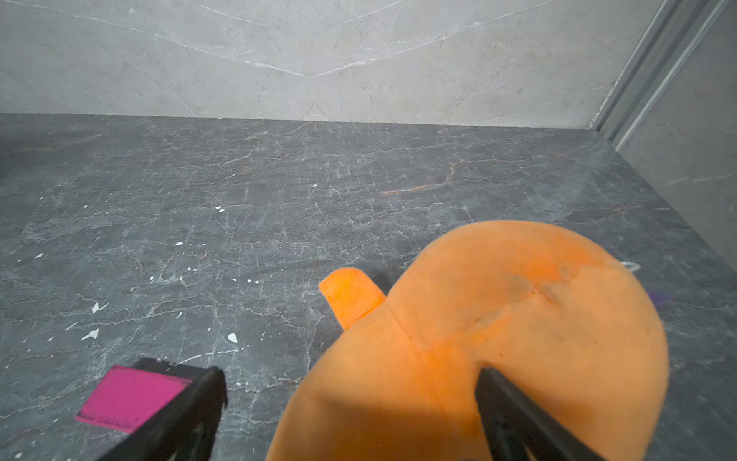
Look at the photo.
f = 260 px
Prompt: For alignment with the magenta rectangular block, how should the TCP move sideways and vertically in the tool frame? Roughly is fine.
Response: Left by 5 in, then down by 2 in.

